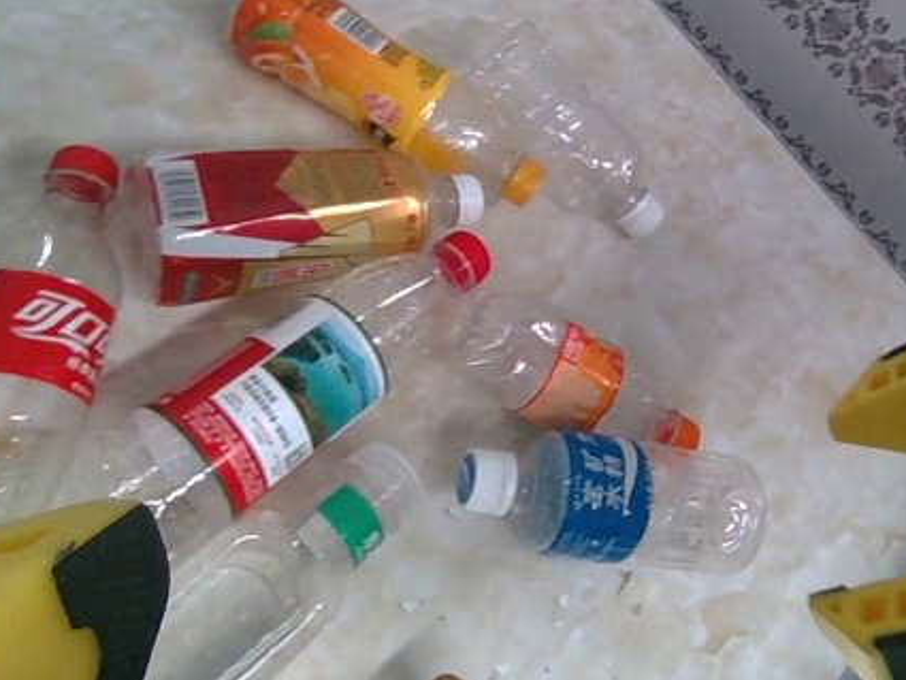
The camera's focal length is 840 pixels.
(1) Swiping the white cap at (489, 472) away from the gripper: right or left, from the camera's view?
Solution: left
(2) Discarding the one that sits higher in the picture, which of the orange cap at (527, 177) or the white cap at (489, 472) is kept?
Solution: the white cap
